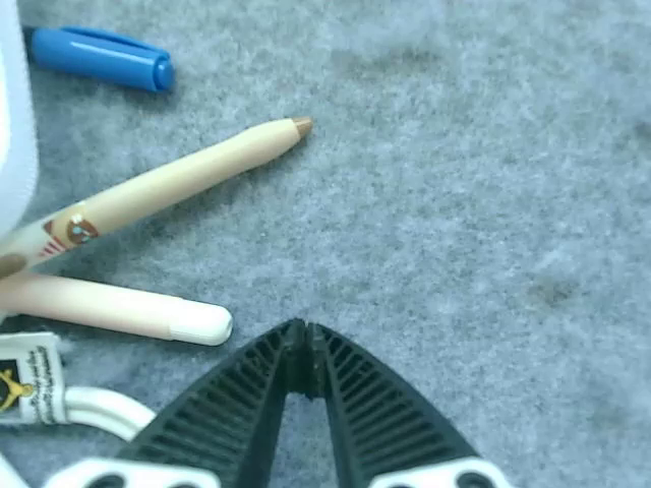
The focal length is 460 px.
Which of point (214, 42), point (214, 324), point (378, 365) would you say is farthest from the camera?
point (214, 42)

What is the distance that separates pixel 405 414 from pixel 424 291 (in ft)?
0.166

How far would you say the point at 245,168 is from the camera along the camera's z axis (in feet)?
0.448

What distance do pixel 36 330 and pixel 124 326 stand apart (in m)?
0.030

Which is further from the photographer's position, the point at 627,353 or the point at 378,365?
the point at 627,353

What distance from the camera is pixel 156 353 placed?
0.443 ft

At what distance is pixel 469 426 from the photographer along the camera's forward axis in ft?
0.432

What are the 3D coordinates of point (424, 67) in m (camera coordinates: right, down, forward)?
(0.028, -0.056, 0.147)

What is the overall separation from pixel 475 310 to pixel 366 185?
5.0cm

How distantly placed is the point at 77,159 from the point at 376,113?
9.4 centimetres

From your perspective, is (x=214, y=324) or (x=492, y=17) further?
(x=492, y=17)

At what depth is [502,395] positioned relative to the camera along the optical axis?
0.435 ft

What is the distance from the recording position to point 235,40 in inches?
5.85

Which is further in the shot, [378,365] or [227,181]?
[227,181]

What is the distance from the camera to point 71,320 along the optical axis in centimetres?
13.1

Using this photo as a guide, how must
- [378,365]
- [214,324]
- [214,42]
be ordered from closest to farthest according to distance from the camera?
[378,365] → [214,324] → [214,42]

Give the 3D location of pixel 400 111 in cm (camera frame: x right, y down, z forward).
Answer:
(2.0, -4.2, 14.4)

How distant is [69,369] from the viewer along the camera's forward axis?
135 mm

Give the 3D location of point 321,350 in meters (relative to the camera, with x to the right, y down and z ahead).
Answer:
(-0.004, 0.026, 0.113)

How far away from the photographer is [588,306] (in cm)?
13.5

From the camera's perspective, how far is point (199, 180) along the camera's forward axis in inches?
5.16

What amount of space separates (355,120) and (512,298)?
0.072 meters

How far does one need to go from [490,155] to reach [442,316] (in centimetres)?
5.2
